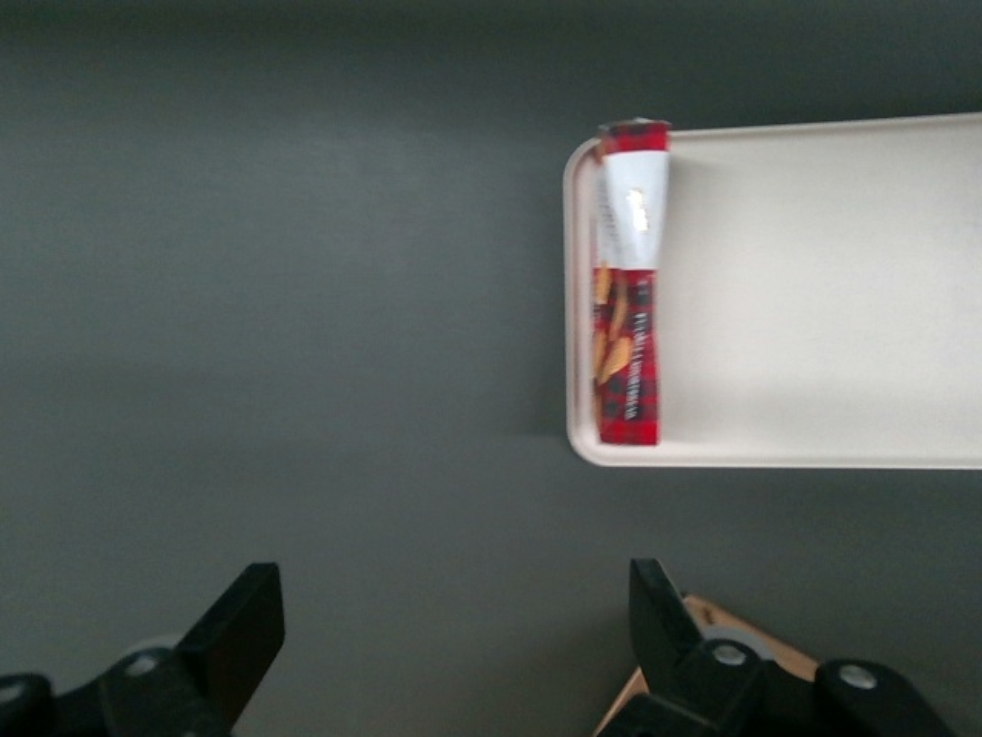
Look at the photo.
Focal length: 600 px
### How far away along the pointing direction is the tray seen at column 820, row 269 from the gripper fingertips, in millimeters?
About 313mm.

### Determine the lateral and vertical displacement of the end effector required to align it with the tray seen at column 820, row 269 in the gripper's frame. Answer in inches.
Right: 10.5in and up: 3.3in.

